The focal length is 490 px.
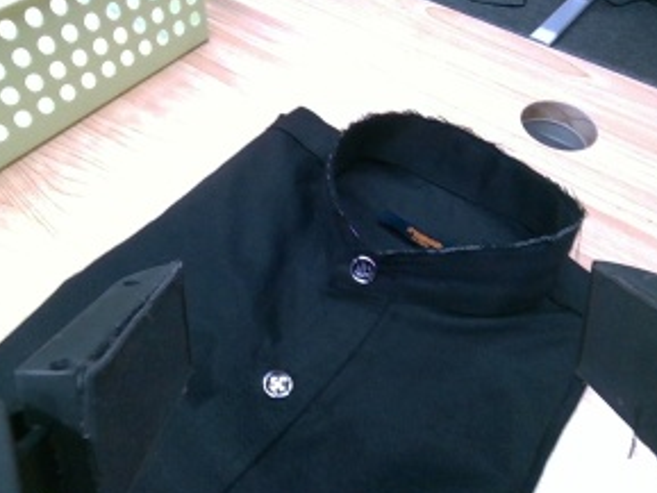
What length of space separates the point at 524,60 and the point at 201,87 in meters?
0.237

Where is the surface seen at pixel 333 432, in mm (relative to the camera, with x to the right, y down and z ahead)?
(2, 67, 177)

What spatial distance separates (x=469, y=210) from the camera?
25.4 cm

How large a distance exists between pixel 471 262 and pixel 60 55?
0.813 feet

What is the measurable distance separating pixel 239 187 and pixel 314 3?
0.240 m

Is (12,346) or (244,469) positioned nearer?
(244,469)

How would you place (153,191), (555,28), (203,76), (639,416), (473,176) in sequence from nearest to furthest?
(639,416) → (473,176) → (153,191) → (203,76) → (555,28)

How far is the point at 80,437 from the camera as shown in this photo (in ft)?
0.200

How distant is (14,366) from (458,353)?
171 millimetres

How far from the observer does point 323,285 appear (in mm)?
217

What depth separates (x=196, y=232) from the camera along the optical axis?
0.738 ft

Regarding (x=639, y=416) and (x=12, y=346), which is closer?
(x=639, y=416)

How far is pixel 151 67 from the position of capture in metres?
0.334

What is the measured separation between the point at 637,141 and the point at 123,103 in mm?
337

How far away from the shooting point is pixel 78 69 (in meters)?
0.289

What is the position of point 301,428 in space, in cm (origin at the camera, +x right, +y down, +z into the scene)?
(-1.0, 6.6, 17.7)

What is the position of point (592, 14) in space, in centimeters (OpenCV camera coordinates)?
(90.7, -79.7, 168.4)

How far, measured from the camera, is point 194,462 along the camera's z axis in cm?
16.5

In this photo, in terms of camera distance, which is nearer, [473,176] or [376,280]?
[376,280]

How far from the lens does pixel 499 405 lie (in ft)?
0.600

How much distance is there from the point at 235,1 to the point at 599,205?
31.5 centimetres

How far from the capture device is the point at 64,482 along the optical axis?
63 mm

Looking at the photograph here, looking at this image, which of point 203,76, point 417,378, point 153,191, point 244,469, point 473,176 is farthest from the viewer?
point 203,76
